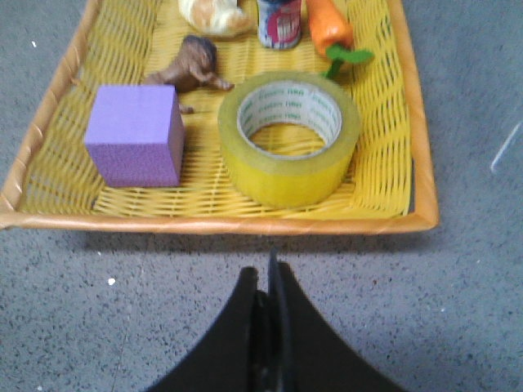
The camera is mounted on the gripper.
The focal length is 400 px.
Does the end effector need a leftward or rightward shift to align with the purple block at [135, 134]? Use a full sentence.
Horizontally, the purple block at [135, 134] is offset from the gripper to the left.
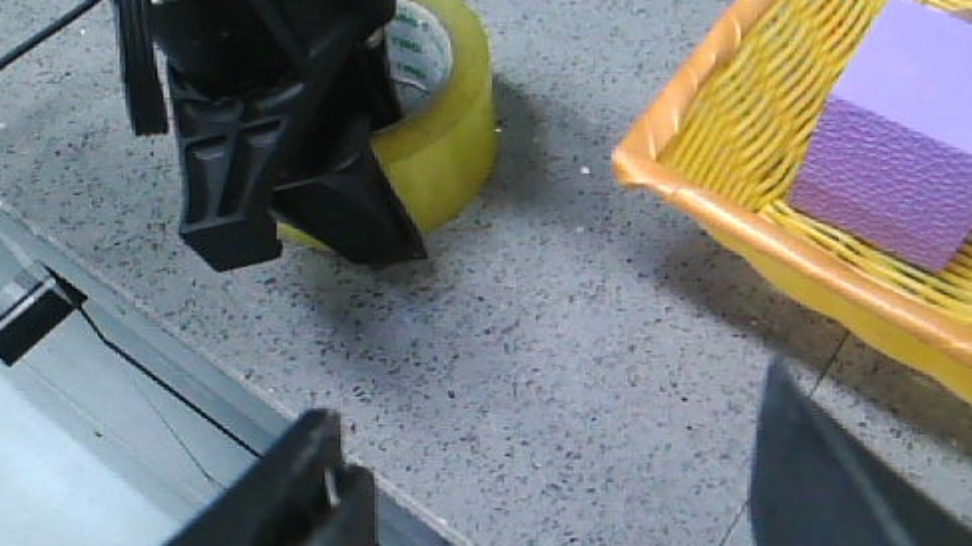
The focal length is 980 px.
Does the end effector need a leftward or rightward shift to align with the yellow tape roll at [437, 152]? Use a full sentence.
Horizontally, the yellow tape roll at [437, 152] is offset from the gripper to the left.
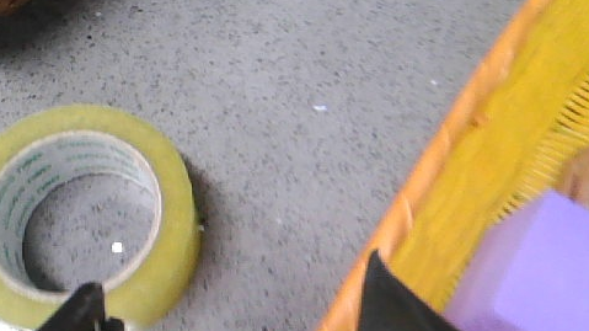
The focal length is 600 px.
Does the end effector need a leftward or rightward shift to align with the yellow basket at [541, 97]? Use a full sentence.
Horizontally, the yellow basket at [541, 97] is offset from the gripper to the right.
